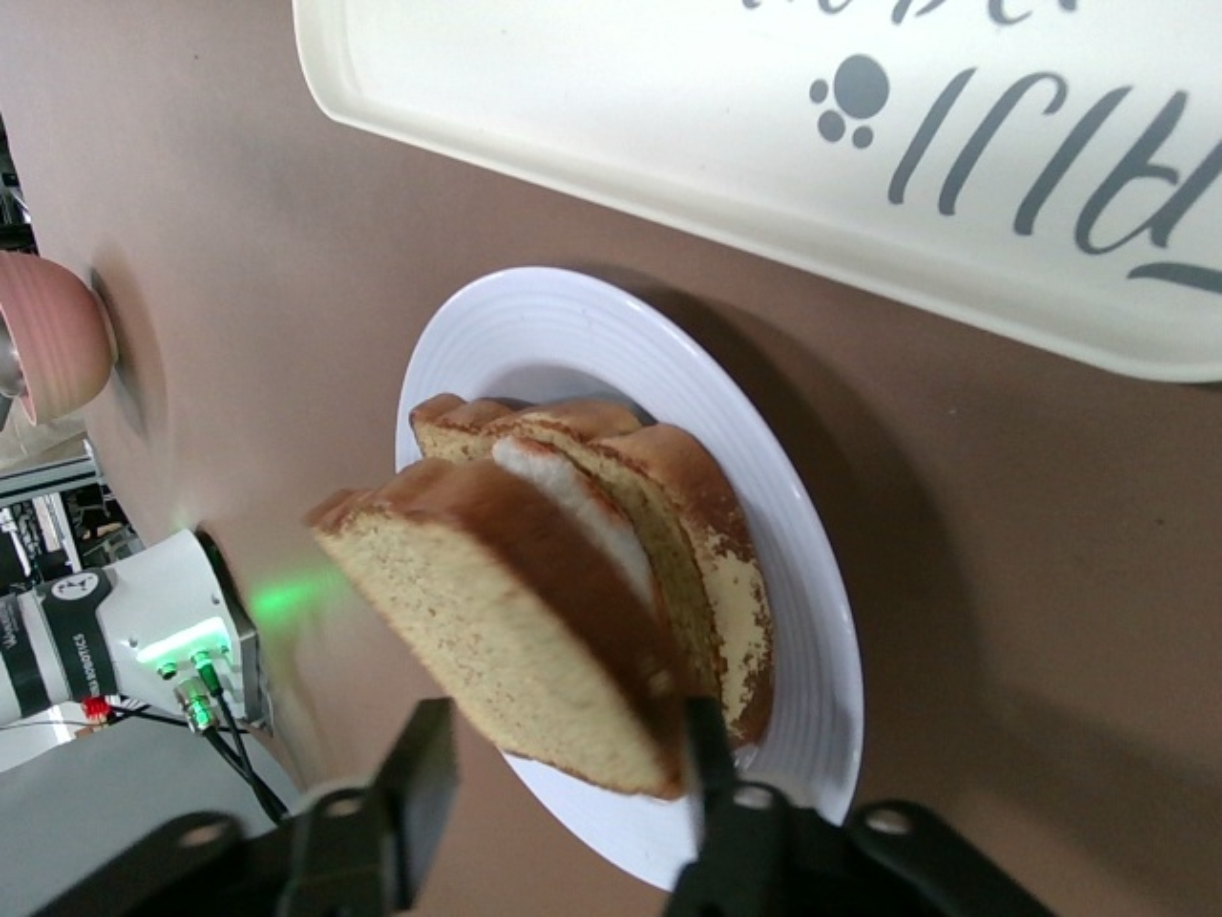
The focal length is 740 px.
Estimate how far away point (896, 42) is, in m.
0.160
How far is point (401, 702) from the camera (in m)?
0.490
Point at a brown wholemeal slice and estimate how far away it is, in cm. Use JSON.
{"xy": [520, 616], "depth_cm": 17.9}
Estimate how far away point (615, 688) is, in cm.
18.0
